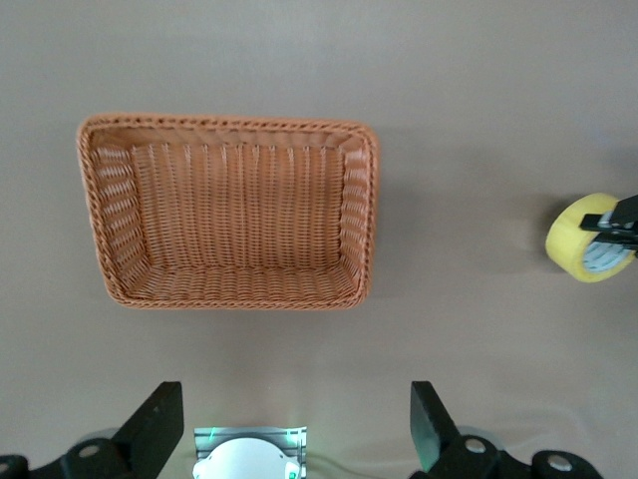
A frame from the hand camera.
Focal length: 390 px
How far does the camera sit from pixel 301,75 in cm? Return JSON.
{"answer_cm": 46.5}
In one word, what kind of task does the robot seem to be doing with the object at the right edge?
Grasping
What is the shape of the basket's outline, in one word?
Rectangular
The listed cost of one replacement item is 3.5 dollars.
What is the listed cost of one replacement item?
It costs 3.5 dollars.
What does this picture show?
A brown woven basket sits on a plain grey surface, with a yellow roll of tape held by a black gripper at the right and black gripper parts along the bottom edge.
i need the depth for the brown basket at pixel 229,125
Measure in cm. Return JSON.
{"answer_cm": 42.4}
